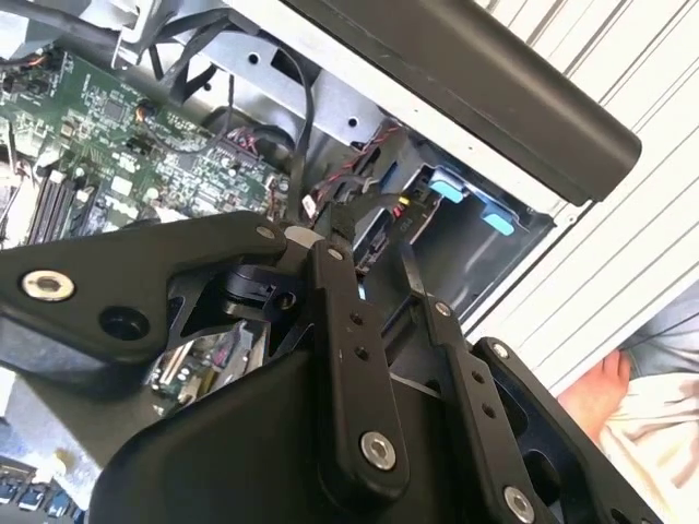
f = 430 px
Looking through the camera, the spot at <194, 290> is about 94 mm away.
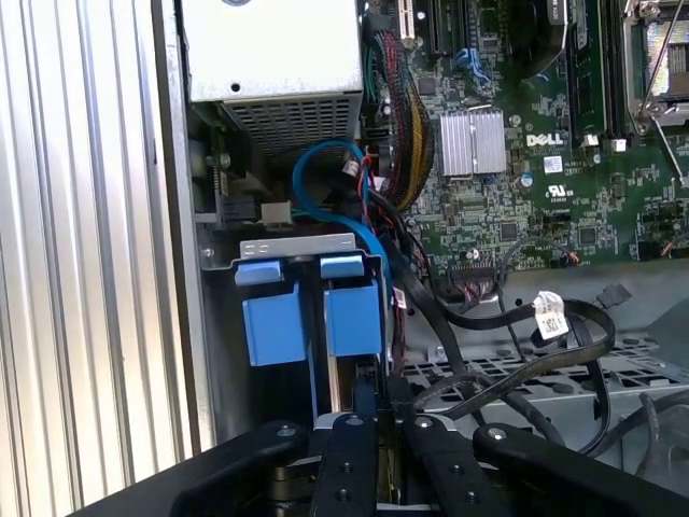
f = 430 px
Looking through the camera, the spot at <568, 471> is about 88 mm away.
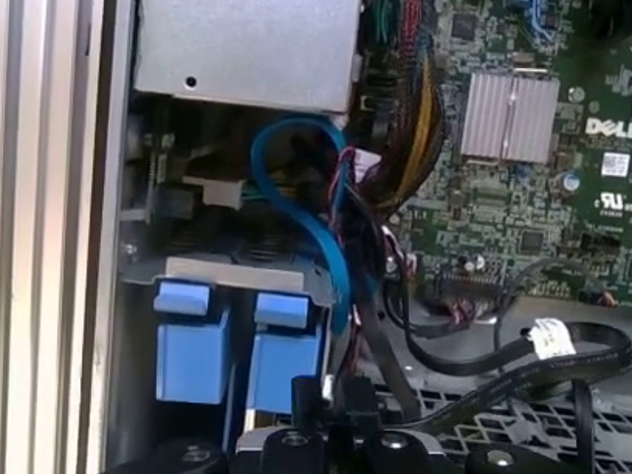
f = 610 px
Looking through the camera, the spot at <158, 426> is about 272 mm away.
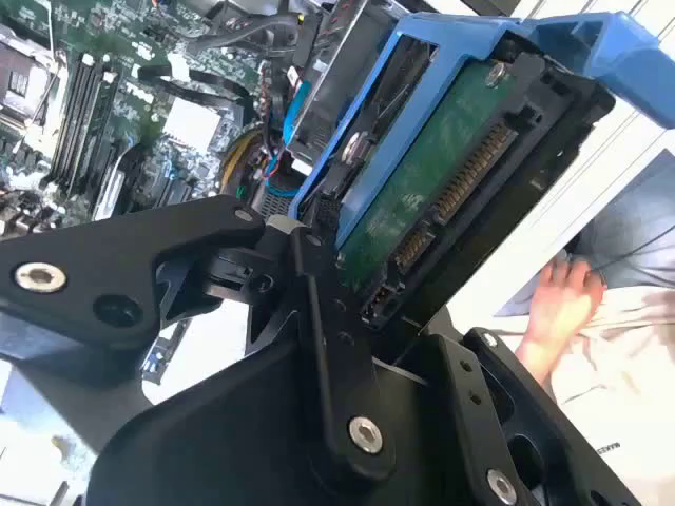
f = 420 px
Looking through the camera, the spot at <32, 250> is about 67 mm away.
